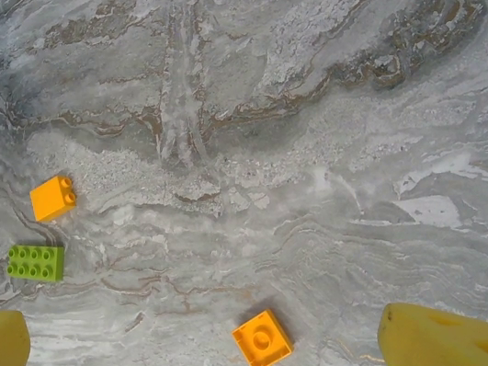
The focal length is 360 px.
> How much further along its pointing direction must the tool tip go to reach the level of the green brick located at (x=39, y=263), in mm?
approximately 209 millimeters
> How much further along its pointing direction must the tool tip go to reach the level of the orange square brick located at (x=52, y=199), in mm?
approximately 231 millimeters
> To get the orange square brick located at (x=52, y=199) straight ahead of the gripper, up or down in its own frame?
down
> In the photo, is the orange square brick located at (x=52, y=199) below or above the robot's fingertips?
above
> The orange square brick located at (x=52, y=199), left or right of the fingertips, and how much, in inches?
5.4 inches to the left
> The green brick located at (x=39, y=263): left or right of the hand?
left
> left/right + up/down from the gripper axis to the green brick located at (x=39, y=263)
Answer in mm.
153 millimeters to the left and 139 millimeters down
